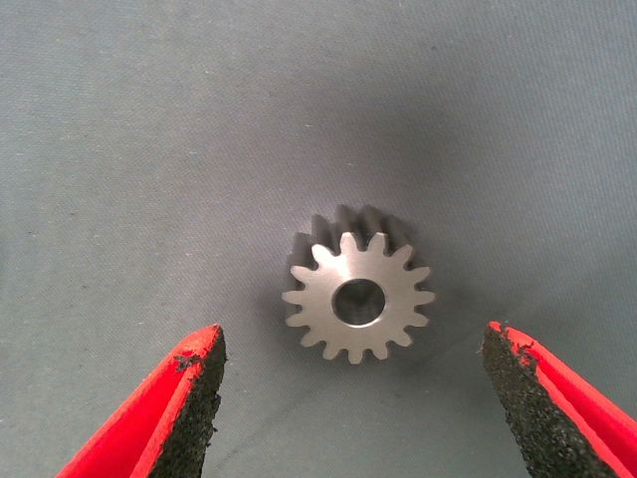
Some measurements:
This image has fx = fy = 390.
I want to know how far the gear at (x=357, y=296) is from the camera. Roughly is fine. Don't use digits. -> twelve centimetres
dist the spot at pixel (x=56, y=457) to the gear at (x=357, y=296)? Roughly is fine. Don't use digits. -> fifteen centimetres
What's the depth of the spot at pixel (x=437, y=451) in this frame? Roughly is fine. Don't use digits. -> sixteen centimetres
Which is nearest the camera out of the spot at pixel (x=451, y=49) and the spot at pixel (x=309, y=400)? -> the spot at pixel (x=451, y=49)
Based on this photo, what's the distance between the spot at pixel (x=309, y=400) and the spot at pixel (x=437, y=451)? Roughly is fine. Don't use digits. -> six centimetres
Which would the camera see as farther away: the spot at pixel (x=440, y=318) or the spot at pixel (x=265, y=459)? -> the spot at pixel (x=265, y=459)
quick q: the spot at pixel (x=244, y=310) farther from cam than the spot at pixel (x=56, y=457)? -> no
